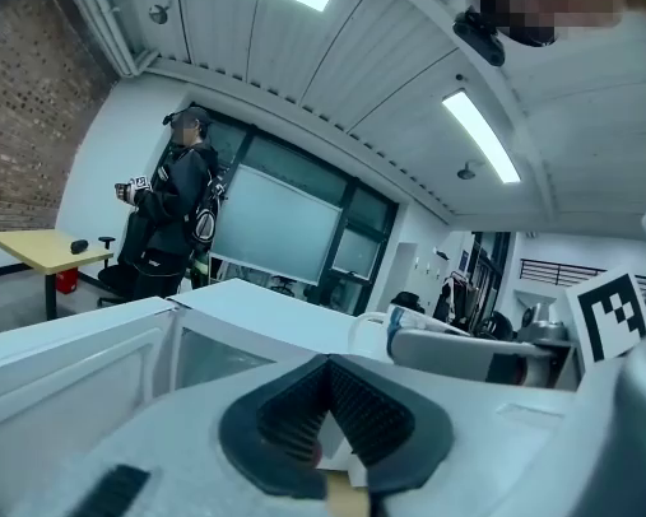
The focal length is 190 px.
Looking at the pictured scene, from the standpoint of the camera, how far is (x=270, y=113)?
2.030m

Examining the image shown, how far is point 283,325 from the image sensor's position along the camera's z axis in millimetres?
284

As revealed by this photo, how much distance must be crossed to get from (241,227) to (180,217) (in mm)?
1625

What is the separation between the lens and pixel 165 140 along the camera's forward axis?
5.631 ft

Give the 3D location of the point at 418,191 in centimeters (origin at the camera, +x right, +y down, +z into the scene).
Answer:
(159.1, -112.3, 294.3)

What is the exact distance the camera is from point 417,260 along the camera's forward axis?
101.04 inches

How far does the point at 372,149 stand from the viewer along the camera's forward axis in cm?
249.0

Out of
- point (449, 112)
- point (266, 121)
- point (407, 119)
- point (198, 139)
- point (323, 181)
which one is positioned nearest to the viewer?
point (198, 139)

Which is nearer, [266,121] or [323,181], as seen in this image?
[266,121]

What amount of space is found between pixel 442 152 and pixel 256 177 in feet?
7.865

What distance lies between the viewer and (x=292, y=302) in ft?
1.464

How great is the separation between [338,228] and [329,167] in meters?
0.947

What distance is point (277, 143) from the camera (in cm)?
244.7

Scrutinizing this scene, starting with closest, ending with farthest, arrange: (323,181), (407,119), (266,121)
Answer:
(407,119), (266,121), (323,181)

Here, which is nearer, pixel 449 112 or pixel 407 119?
pixel 449 112

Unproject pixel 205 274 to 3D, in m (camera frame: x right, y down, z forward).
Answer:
(-0.707, 0.094, 1.054)

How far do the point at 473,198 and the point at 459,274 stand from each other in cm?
163.8

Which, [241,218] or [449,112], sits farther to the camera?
[241,218]

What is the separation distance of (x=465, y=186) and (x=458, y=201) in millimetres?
523

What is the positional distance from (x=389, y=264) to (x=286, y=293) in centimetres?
166.9

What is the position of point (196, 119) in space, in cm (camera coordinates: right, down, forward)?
(-72.5, -81.4, 85.5)

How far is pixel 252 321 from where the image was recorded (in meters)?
0.254

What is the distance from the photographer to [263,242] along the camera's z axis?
8.315ft
